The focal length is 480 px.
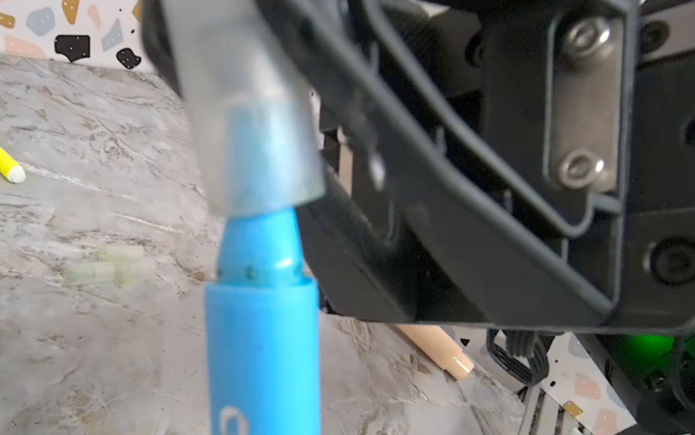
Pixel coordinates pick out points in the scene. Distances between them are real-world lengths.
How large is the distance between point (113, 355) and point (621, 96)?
32.3 cm

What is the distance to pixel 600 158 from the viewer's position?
0.304ft

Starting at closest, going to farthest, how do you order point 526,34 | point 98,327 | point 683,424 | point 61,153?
point 526,34
point 683,424
point 98,327
point 61,153

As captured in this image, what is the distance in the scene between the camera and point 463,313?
10.7 cm

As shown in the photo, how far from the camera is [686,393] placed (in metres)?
0.19

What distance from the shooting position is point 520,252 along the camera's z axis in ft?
0.27

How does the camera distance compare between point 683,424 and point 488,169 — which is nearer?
point 488,169

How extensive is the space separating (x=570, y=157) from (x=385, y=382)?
41.1cm

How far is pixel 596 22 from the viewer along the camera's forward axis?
97 millimetres

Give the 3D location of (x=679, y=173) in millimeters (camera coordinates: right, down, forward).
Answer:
(60, -6, 100)

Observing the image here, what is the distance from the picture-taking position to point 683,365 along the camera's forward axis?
18.7 cm

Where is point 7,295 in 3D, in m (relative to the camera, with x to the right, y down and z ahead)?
(-0.236, 0.049, 0.305)

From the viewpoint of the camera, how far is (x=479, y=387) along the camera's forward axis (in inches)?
22.37

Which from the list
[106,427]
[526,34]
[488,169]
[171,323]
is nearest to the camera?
[488,169]

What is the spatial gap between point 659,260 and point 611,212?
0.039 ft

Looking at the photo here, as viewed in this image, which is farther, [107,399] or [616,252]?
[107,399]

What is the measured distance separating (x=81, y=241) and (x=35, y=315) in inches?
3.77

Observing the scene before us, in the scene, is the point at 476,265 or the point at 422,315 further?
the point at 422,315

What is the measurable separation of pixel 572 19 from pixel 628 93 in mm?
16

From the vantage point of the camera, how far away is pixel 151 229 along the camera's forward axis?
459 mm

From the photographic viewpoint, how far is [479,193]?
0.247 ft

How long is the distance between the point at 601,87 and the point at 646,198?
0.85 inches

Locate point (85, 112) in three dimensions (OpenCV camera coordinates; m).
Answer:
(-0.312, -0.113, 0.568)
